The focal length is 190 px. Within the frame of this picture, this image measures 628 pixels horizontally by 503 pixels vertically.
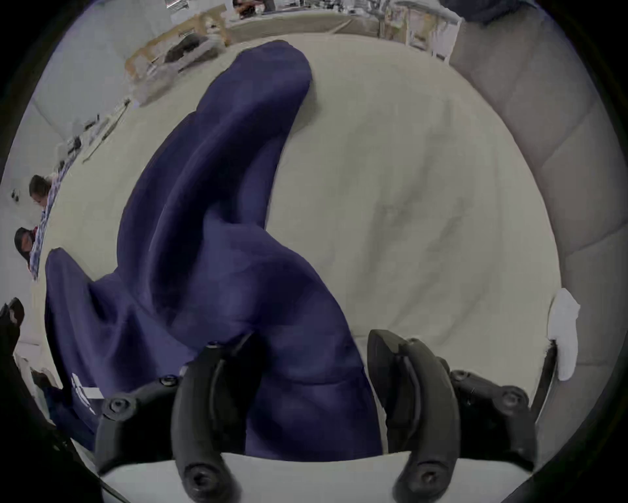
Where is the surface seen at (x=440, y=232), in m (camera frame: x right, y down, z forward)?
(0.097, -0.015, 0.122)

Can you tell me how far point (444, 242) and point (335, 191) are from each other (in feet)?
0.302

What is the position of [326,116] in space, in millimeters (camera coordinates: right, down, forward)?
(13, -137, 155)

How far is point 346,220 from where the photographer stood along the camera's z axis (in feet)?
0.412

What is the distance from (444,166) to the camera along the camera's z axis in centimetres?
13.8

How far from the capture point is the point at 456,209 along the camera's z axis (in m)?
0.127

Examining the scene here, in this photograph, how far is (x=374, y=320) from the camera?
113mm

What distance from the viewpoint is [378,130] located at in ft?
0.489

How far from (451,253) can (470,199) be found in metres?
0.066

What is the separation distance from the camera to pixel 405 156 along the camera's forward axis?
0.460 ft

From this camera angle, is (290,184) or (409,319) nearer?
(409,319)

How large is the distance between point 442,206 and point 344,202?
0.277 feet

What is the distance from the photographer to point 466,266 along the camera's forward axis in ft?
0.376

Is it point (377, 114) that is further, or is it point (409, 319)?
point (377, 114)

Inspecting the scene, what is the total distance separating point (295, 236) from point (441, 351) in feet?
0.442

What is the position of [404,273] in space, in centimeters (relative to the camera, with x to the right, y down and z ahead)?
(6.1, 1.4, 11.6)

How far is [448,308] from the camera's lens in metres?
0.108

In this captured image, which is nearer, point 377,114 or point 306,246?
point 306,246

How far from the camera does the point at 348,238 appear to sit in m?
0.123

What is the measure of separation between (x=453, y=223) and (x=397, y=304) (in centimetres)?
8.4
